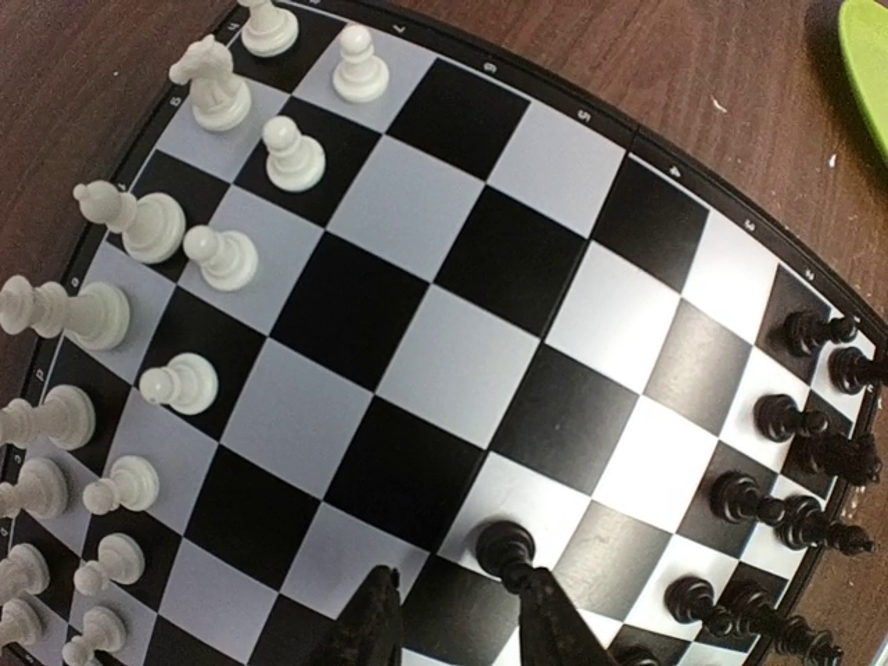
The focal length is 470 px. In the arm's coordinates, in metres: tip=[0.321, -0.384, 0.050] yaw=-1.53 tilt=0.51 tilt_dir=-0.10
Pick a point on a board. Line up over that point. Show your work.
Board: at (516, 312)
Spot straight below the gripper: (454, 553)
Error right in the picture ≈ 0.016 m
Error up in the picture ≈ 0.064 m
Picture right, in the arm's axes = (cos(yaw), sin(yaw)) = (cos(-1.53), sin(-1.53)) = (0.041, -0.999)
Picture up, in the arm's axes = (-sin(yaw), cos(yaw)) = (0.999, 0.041)
Move = error right * picture right + error up * picture up = 0.016 * (0.041, -0.999) + 0.064 * (0.999, 0.041) = (0.065, -0.013) m
New position = tip + move = (0.321, -0.384) + (0.065, -0.013) = (0.386, -0.397) m
Length of the move = sqrt(0.065^2 + (-0.013)^2) = 0.066 m
Lined up before the move (within 0.02 m)? 0.066 >= 0.02, so no
